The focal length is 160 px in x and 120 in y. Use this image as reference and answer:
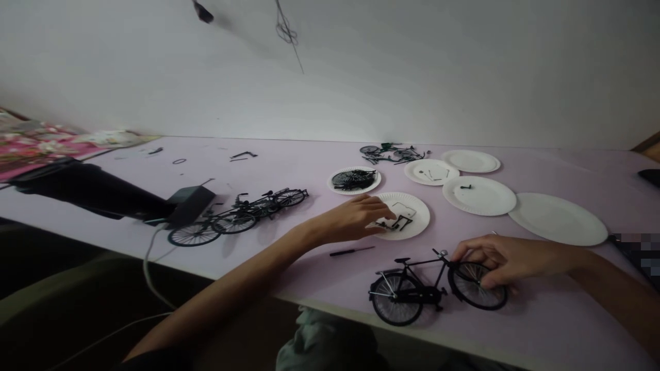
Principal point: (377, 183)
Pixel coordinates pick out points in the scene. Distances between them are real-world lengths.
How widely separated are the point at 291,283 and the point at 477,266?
0.29 meters

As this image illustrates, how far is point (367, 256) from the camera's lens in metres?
0.28

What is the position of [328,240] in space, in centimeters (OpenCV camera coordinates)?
(-7.3, 11.2, 24.3)

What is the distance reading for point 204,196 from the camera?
452mm

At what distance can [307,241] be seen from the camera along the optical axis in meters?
0.23

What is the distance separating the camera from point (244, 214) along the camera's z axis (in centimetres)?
35.4

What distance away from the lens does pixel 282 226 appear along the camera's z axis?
1.203 feet

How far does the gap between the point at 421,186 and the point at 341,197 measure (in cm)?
21.0

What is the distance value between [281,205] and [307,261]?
0.18 m

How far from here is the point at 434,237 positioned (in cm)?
30.8

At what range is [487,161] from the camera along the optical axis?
0.50m

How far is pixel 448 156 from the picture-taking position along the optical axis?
20.82 inches

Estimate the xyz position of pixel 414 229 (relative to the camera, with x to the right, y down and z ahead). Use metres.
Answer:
(0.073, 0.120, 0.323)

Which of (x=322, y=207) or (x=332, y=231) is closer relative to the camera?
(x=332, y=231)

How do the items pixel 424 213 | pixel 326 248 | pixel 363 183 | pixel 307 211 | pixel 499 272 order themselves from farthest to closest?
1. pixel 363 183
2. pixel 307 211
3. pixel 424 213
4. pixel 326 248
5. pixel 499 272

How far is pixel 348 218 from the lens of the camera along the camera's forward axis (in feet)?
0.82

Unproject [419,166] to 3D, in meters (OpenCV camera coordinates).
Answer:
(0.131, -0.070, 0.503)

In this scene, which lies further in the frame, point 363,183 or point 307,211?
point 363,183

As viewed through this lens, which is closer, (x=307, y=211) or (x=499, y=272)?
(x=499, y=272)

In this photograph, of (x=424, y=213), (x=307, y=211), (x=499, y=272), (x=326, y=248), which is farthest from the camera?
(x=307, y=211)

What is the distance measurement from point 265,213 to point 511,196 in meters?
0.57

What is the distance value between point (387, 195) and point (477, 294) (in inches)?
10.41

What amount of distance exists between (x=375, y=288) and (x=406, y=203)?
211mm
